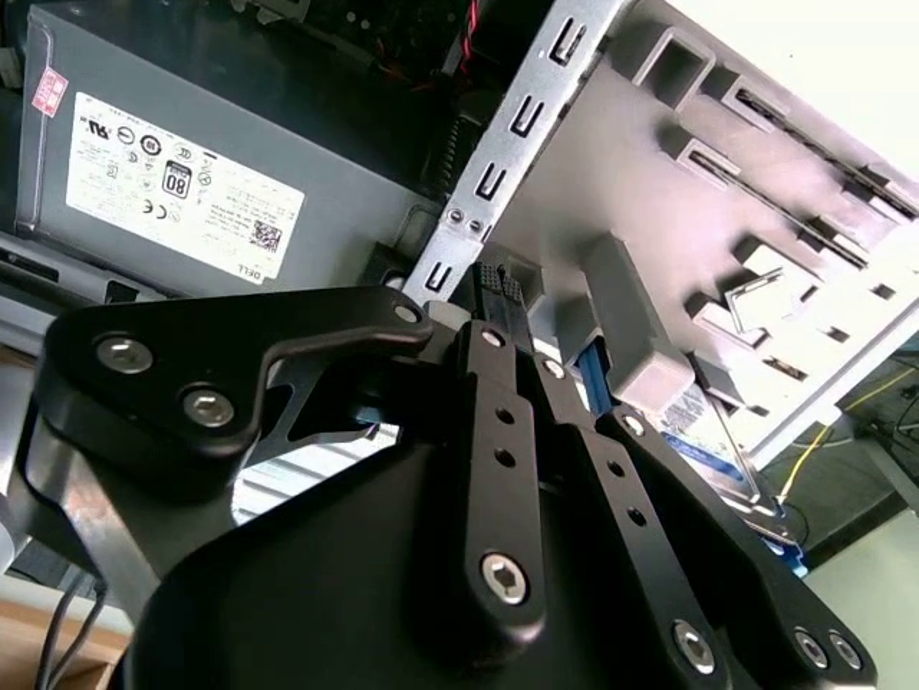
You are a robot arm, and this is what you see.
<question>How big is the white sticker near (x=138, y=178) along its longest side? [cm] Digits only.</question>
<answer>7.7</answer>
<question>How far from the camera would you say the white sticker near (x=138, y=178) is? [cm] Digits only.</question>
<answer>19.6</answer>
